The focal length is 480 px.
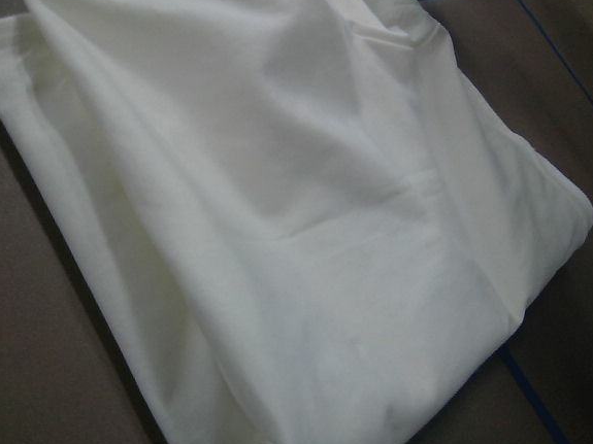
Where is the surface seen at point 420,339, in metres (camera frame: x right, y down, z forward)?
(0.056, 0.053, 0.218)

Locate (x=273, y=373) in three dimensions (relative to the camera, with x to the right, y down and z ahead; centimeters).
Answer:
(-0.8, 5.1, 16.3)

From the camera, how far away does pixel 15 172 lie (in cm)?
17.9

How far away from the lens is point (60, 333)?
0.17 meters

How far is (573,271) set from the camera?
0.37 meters

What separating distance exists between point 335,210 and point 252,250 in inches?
2.00

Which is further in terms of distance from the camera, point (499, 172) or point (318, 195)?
point (499, 172)

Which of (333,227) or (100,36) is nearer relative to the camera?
(100,36)

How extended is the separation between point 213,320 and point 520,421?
8.09 inches

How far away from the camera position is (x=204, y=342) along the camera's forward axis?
0.592ft

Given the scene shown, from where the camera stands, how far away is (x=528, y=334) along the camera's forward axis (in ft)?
1.01

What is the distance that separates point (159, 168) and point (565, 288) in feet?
1.04

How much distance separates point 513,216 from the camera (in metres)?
0.30

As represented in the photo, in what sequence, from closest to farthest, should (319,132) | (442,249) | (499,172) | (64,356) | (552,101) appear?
(64,356)
(319,132)
(442,249)
(499,172)
(552,101)

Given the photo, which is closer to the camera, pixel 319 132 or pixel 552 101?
pixel 319 132

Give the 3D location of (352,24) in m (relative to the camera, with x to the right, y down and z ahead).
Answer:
(0.033, -0.117, 0.283)

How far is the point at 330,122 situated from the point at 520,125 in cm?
27.7

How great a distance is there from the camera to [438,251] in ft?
0.81

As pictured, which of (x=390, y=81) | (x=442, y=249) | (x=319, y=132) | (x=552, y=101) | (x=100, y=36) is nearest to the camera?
(x=100, y=36)

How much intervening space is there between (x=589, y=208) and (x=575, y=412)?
140 millimetres

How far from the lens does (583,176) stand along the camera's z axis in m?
0.45

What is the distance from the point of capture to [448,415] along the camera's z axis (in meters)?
0.24

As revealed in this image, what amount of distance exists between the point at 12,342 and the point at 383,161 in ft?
0.57
